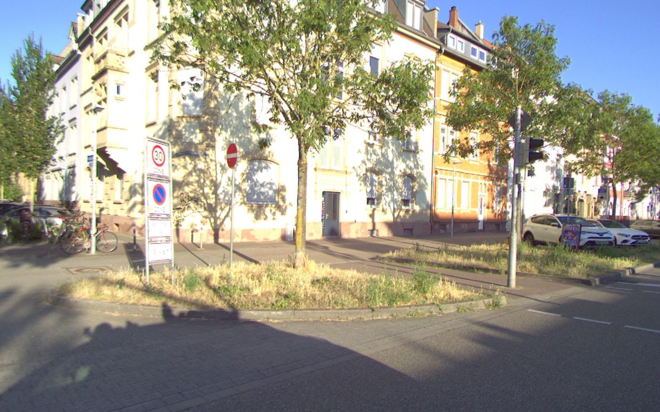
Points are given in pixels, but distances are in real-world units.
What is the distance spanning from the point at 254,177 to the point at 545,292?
13.7 m

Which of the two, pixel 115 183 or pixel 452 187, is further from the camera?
pixel 452 187

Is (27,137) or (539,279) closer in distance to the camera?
(539,279)

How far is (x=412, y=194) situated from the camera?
27.8 meters

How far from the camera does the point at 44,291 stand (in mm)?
7658

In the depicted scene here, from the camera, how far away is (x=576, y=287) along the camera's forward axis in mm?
9480

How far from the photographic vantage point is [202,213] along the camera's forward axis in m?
17.8

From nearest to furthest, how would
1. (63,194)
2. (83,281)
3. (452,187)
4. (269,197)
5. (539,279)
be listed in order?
(83,281), (539,279), (269,197), (452,187), (63,194)

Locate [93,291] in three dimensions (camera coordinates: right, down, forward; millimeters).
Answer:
(-3974, 1383, 7100)

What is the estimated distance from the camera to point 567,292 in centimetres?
887

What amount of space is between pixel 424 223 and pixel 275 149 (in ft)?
40.5

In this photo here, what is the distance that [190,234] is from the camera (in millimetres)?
17662

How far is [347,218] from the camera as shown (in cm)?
2326

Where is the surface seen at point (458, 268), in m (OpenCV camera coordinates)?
(3.57, 1.69, 12.27)

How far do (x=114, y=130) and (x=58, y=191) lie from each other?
18.0 meters

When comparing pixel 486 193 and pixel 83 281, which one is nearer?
pixel 83 281

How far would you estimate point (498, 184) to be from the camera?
1400 inches

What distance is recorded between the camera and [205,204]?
1785 cm

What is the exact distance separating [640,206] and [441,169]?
50.3m

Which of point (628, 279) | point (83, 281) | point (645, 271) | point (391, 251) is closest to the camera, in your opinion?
point (83, 281)

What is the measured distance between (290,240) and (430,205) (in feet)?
41.2

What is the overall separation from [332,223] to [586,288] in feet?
47.4

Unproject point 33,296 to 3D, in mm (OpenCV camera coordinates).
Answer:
(-5363, 1569, 7598)
